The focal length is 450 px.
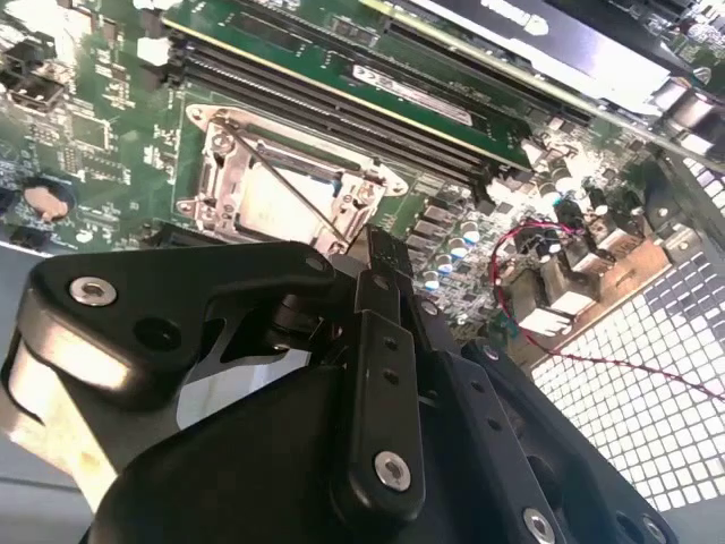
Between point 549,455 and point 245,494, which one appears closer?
point 245,494

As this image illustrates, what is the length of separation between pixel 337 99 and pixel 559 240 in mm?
130

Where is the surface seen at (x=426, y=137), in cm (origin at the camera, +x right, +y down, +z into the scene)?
(2.7, -5.6, 18.8)

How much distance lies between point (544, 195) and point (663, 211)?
0.192ft

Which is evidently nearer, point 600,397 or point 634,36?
point 634,36

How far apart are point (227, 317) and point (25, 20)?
0.523 feet

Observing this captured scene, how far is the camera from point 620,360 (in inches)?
8.15

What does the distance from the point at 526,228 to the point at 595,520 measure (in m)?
0.167

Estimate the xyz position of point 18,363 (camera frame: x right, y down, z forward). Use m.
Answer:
(-0.055, 0.015, 0.071)

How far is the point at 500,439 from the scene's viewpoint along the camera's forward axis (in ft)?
0.255

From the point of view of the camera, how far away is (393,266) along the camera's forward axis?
13.8cm

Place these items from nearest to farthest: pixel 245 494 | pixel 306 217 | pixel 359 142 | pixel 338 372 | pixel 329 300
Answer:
pixel 245 494, pixel 338 372, pixel 329 300, pixel 359 142, pixel 306 217

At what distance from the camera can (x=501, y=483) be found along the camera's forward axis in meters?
0.067

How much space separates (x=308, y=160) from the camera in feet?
0.658

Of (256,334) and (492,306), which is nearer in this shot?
(256,334)

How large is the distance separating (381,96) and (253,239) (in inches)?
4.36

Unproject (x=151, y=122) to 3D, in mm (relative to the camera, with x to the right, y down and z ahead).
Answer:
(-92, -65, 195)

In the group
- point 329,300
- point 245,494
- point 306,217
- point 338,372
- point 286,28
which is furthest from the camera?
point 306,217

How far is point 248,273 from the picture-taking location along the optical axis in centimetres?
9.5

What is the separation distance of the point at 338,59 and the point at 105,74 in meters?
0.098

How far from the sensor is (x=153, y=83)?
0.162 meters

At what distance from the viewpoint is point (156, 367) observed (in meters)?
0.066

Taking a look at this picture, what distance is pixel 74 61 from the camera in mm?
177
